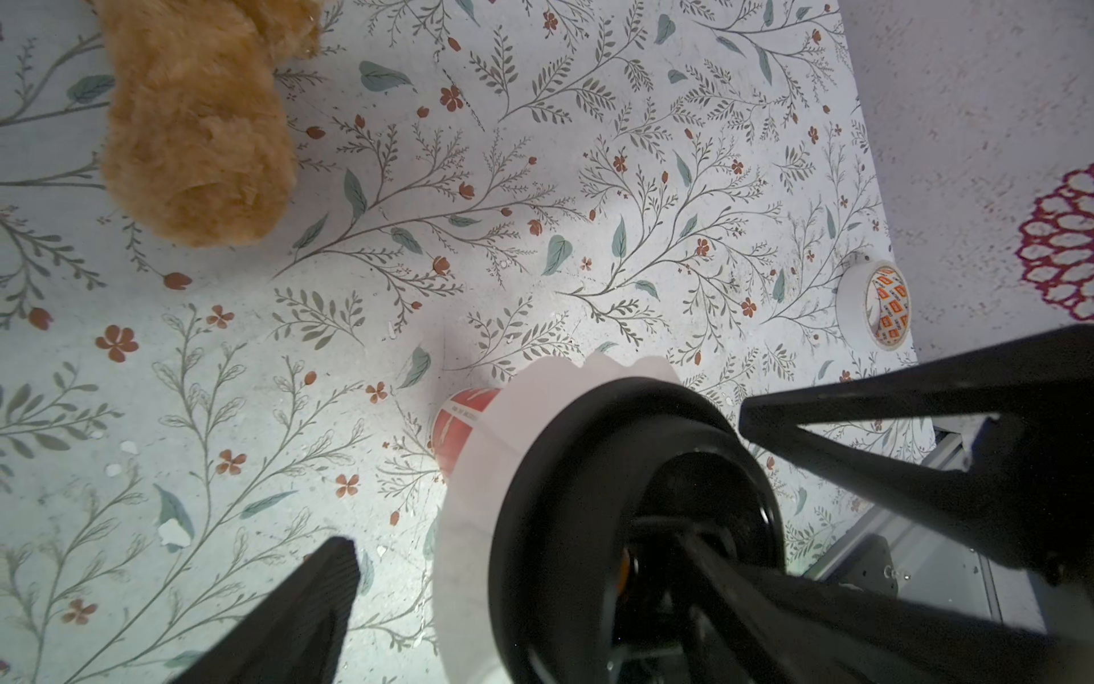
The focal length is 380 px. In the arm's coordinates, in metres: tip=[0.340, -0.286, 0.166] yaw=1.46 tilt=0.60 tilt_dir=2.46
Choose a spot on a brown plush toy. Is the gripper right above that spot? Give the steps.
Brown plush toy: pixel (199, 158)
Spot straight below the gripper: (438, 437)
Offset right in the image ≈ -0.101 m
Offset up in the image ≈ 0.121 m
Image right, in the arm's axes = (cos(yaw), sin(yaw)) = (cos(1.46), sin(1.46)) = (0.111, 0.994)
Image up, in the arm's axes = (-sin(yaw), cos(yaw)) = (-0.994, 0.111)
Move = offset right × image right + offset up × image up = -0.101 × (0.111, 0.994) + 0.121 × (-0.994, 0.111) = (-0.131, -0.087) m
Goal = tip + move = (0.340, -0.286) + (-0.131, -0.087) = (0.209, -0.373) m
Distance to move = √((-0.131)² + (-0.087)²) = 0.157 m
Lined up (within 0.02 m)? 0.157 ≥ 0.02, so no
